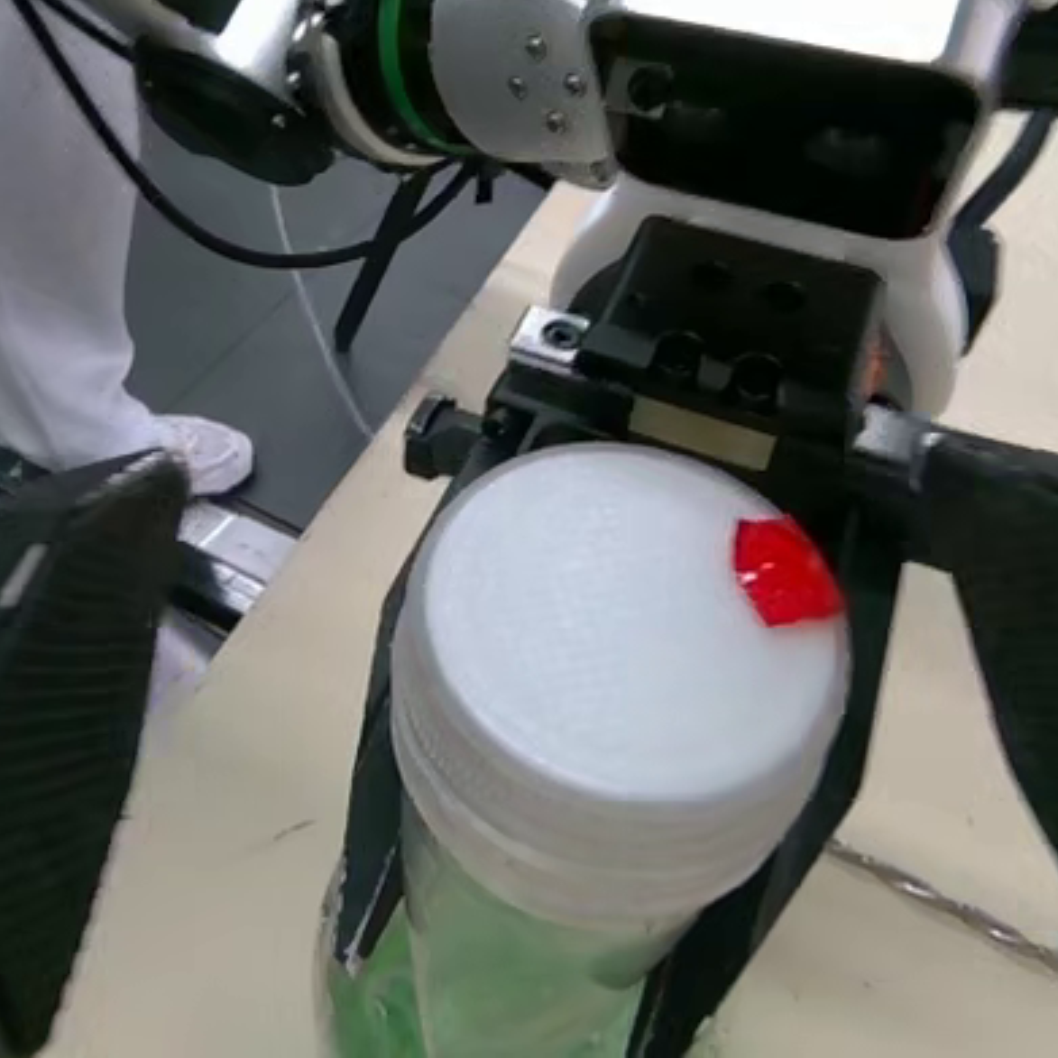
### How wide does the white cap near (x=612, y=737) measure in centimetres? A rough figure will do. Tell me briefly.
Around 4 centimeters across.

